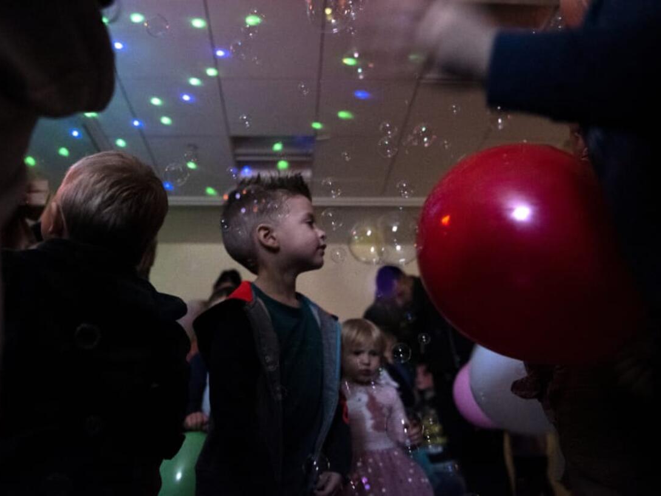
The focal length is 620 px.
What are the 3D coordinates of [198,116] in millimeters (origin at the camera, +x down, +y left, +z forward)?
(-754, 754, 3516)

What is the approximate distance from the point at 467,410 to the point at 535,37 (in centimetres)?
232

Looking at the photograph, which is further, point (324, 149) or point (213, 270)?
point (213, 270)

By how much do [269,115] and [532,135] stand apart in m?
1.59

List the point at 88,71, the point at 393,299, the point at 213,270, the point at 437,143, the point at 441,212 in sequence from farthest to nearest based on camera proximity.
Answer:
the point at 213,270, the point at 437,143, the point at 393,299, the point at 441,212, the point at 88,71

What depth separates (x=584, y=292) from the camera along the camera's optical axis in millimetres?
686

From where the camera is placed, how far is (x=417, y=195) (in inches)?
180

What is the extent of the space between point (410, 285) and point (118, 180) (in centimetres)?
215

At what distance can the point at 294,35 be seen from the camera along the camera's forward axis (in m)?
2.83

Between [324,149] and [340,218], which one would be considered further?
[324,149]

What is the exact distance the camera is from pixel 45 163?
12.2 feet

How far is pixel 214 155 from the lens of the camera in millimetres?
3969

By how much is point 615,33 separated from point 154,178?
0.81m

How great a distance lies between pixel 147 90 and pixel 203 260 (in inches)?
70.7

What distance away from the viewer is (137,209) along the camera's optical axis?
1045 mm

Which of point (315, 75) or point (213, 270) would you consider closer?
point (315, 75)

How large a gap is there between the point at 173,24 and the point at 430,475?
2270 millimetres

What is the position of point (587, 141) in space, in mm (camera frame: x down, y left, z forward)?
(-132, -318, 770)

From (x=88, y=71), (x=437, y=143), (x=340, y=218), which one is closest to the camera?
(x=88, y=71)

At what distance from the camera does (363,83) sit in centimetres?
319

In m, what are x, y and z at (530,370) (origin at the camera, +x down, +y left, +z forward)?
(0.21, -0.34, 1.07)

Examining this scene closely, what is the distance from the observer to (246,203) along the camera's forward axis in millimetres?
1581

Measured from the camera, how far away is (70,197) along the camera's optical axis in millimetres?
1024
